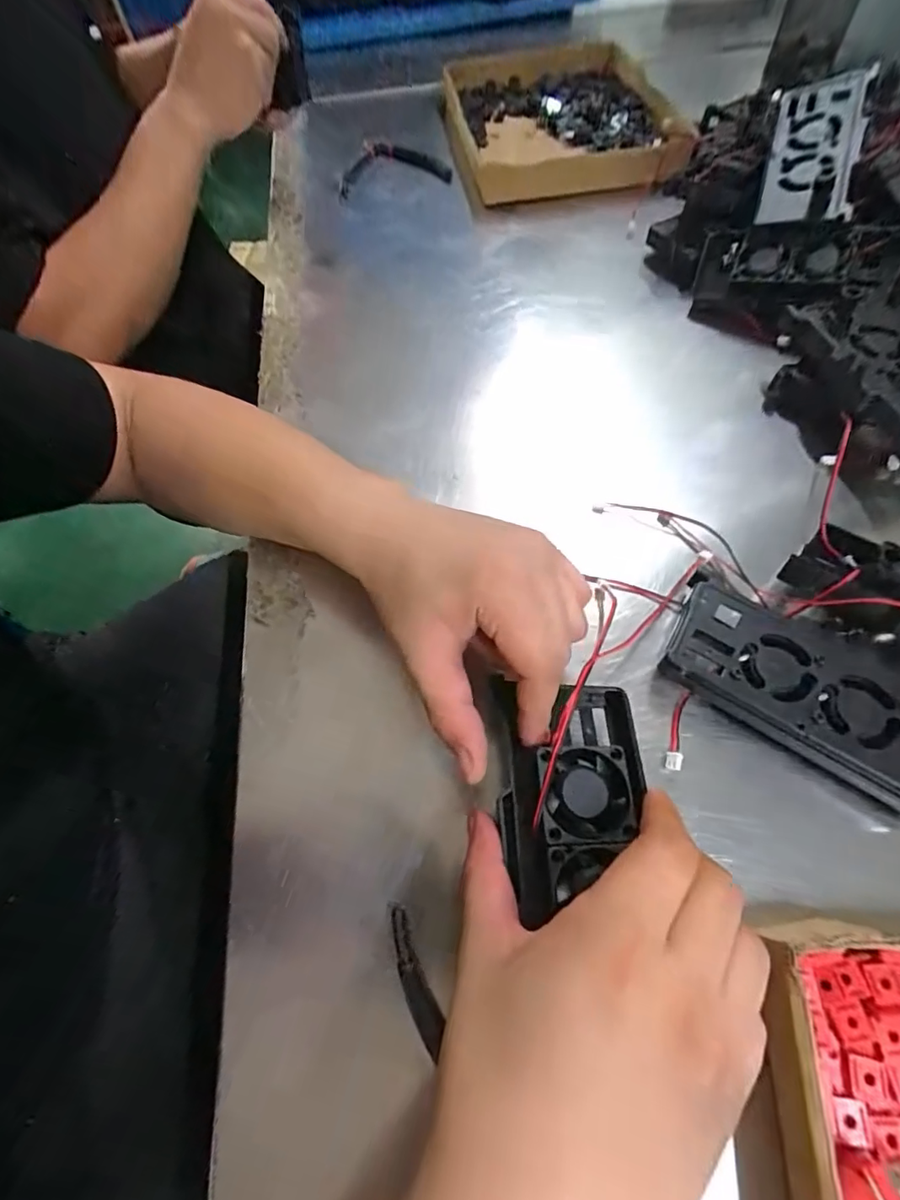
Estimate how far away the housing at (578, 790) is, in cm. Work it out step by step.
Edges: (512, 685), (520, 920)
Real span ≈ 10.9 cm
Span in the image = √((520 - 512)² + (920 - 685)²) = 235 px
Focal length ≈ 510 px
Depth = focal length × real span / span in the image = 510 × 10.9 / 235 = 23.7 cm
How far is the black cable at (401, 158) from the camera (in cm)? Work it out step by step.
Edges: (338, 186), (452, 169)
Real span ≈ 13.7 cm
Span in the image = √((452 - 338)² + (186 - 169)²) = 115 px
Depth = focal length × real span / span in the image = 510 × 13.7 / 115 = 60.8 cm
